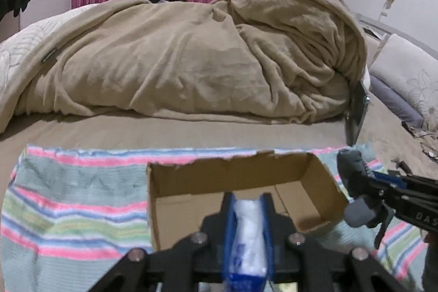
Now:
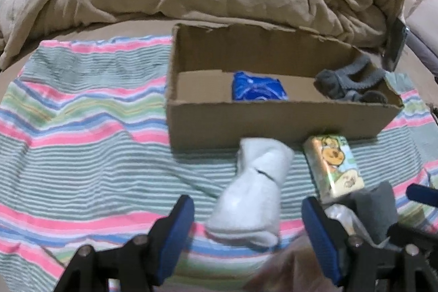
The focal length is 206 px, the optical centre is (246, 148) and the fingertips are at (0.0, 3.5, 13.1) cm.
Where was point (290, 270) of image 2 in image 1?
out of view
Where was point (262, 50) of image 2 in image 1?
[224, 174]
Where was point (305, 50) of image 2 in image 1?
[262, 169]
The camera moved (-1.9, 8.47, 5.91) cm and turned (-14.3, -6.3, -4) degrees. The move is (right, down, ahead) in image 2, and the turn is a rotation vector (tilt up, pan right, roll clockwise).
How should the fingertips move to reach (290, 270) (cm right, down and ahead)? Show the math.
In image 1: out of view, so can't triangulate
Depth by eye ≈ 11.5 cm
Right of the camera ≈ 2.9 cm
Down from the camera ≈ 7.9 cm
From the fingertips = (right, down, depth) − fingertips = (2.9, 7.9, 11.5) − (0.0, 3.5, 13.1) = (2.9, 4.4, -1.6) cm
Would the fingertips close on that exact spot? no
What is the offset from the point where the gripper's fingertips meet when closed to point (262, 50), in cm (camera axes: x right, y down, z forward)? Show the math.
In image 1: (224, 174)
Lens distortion: too large to triangulate
Depth by eye ≈ 23.2 cm
Right of the camera ≈ 2.0 cm
Down from the camera ≈ -12.0 cm
From the fingertips = (right, down, depth) − fingertips = (2.0, -12.0, 23.2) − (0.0, 3.5, 13.1) = (2.0, -15.5, 10.1) cm
Would the fingertips close on that exact spot? no
